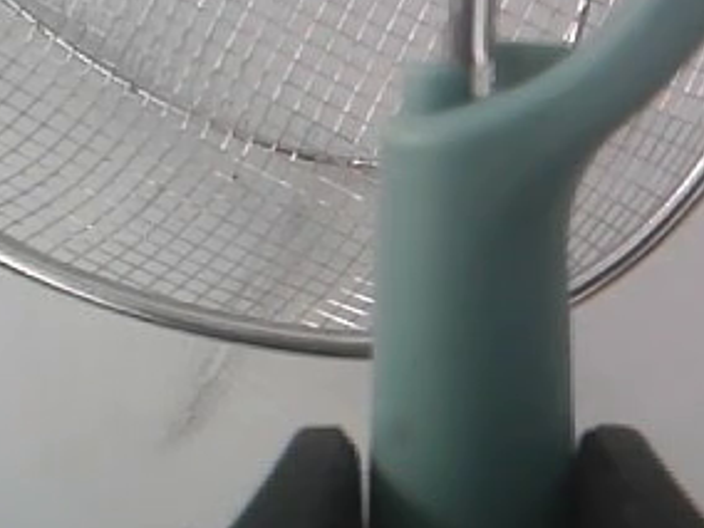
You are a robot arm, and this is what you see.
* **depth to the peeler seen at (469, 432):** 10.5 centimetres.
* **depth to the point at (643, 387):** 32.3 centimetres.
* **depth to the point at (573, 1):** 31.8 centimetres.
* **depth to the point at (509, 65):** 11.1 centimetres.
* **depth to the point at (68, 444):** 36.1 centimetres.
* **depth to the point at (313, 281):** 34.1 centimetres.
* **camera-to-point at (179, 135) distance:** 34.6 centimetres.
